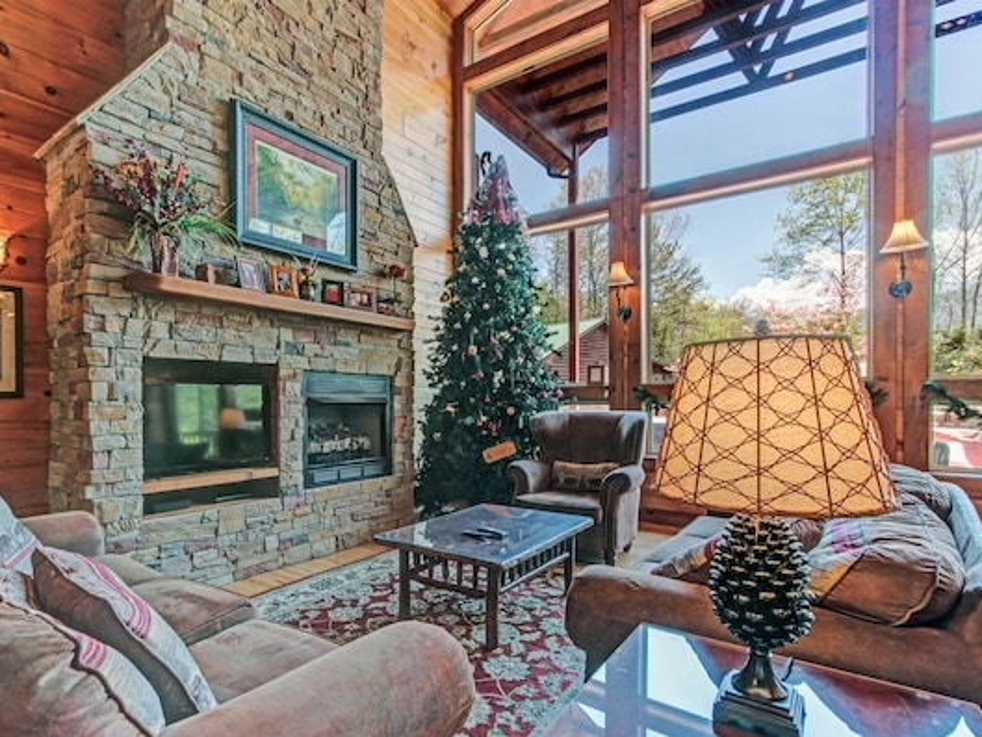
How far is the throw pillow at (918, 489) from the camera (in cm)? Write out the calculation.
Edges: (891, 472), (951, 504)
True span ≈ 27.7 cm
Span in the image = √((951 − 891)² + (504 − 472)²) = 68 px
Focal length ≈ 560 px
Distance = focal length × true span / span in the image = 560 × 27.7 / 68 = 228.1 cm
